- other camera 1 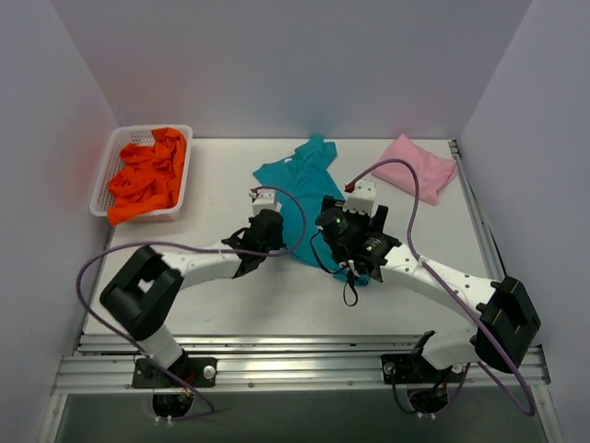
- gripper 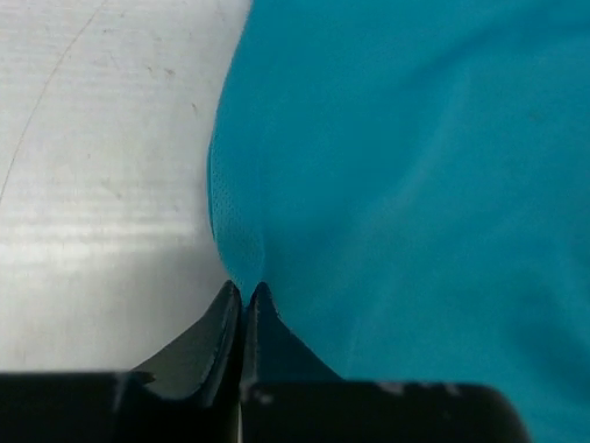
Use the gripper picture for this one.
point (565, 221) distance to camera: 215 mm.
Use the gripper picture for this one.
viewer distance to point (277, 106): 187 mm.
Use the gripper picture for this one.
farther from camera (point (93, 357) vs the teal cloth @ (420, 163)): The teal cloth @ (420, 163).
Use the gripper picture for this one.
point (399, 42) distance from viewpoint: 200 mm.
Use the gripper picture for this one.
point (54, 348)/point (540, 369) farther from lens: Point (540, 369).
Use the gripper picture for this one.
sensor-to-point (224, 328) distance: 99 mm.
